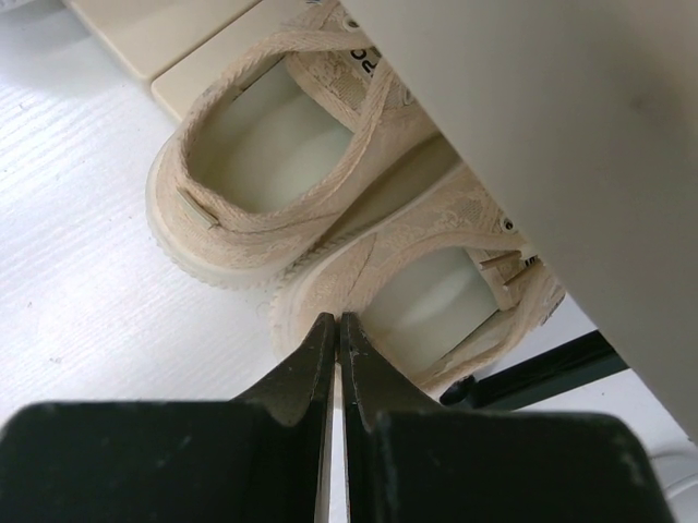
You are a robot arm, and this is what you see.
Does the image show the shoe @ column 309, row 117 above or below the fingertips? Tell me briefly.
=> In the image, the shoe @ column 309, row 117 is above the fingertips.
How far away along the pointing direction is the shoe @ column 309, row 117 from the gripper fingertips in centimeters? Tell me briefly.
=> The shoe @ column 309, row 117: 9.2cm.
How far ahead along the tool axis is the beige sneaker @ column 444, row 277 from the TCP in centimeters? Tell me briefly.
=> 4.1cm in the pointing direction.
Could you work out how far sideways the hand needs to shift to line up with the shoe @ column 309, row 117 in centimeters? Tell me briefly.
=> Approximately 1.4cm to the left.
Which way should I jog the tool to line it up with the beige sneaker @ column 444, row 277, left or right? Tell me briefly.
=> Looks like right.
